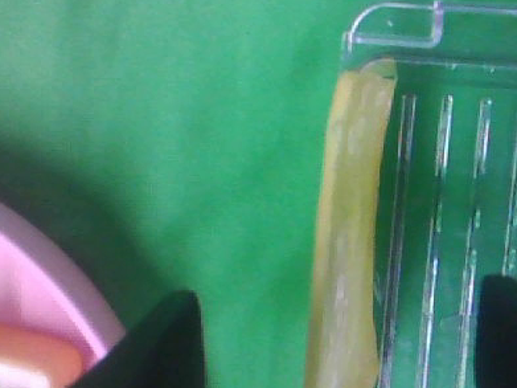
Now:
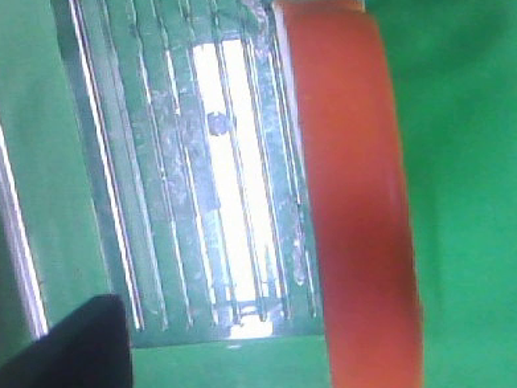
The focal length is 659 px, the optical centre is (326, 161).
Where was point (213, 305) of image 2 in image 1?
out of view
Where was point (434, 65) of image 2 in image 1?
out of view
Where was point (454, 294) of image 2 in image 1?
out of view
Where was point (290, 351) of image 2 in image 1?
out of view
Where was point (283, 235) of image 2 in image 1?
out of view
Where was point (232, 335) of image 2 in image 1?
out of view
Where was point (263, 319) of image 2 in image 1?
out of view
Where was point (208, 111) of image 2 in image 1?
out of view
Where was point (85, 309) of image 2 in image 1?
on the gripper
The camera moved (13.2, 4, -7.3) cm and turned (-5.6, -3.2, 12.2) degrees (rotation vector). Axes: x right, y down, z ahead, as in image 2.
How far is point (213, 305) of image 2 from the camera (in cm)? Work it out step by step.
Match in image 1: out of view, so can't triangulate
Depth by eye: about 28.2 cm
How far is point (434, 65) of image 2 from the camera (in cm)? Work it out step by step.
Match in image 1: out of view, so can't triangulate
Depth by eye: about 25.7 cm
